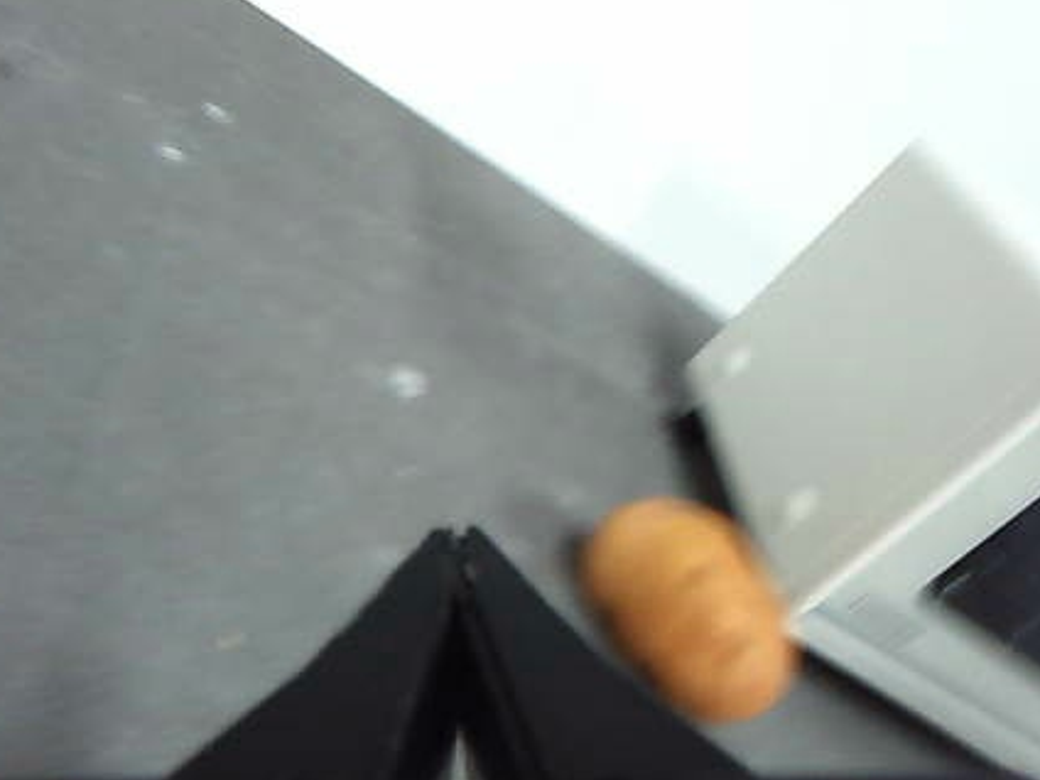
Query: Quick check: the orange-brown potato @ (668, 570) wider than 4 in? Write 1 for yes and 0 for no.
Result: 0
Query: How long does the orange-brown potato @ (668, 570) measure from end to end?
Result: 8.9 cm
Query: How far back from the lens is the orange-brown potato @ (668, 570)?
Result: 42.0 cm
